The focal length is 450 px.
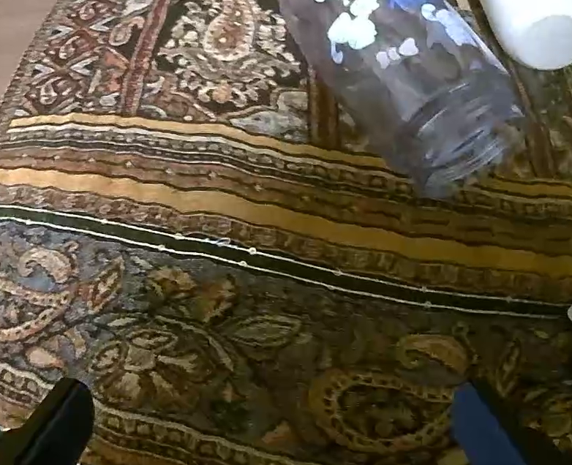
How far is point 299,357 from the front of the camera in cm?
16.7

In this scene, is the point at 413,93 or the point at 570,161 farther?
the point at 570,161

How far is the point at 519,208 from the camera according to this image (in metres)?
0.19

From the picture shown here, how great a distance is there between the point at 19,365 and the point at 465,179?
0.702ft

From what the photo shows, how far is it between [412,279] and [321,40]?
108mm

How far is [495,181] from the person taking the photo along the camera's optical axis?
20.0 centimetres

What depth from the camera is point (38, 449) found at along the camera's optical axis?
7.3 cm

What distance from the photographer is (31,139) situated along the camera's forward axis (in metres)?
0.22

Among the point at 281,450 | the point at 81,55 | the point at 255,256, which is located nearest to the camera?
the point at 281,450

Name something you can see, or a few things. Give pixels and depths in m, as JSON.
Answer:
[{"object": "patterned cloth", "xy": [205, 271], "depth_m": 0.182}]

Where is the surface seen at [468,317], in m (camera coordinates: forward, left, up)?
(0.171, -0.075, -0.034)

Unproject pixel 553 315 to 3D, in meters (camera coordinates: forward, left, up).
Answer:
(0.169, -0.118, -0.035)

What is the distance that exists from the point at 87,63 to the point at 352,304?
0.691 ft

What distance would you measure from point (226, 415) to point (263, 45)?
195 mm

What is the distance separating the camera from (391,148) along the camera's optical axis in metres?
0.17

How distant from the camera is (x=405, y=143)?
159mm

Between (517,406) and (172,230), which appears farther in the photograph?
(172,230)

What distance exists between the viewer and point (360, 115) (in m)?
0.18
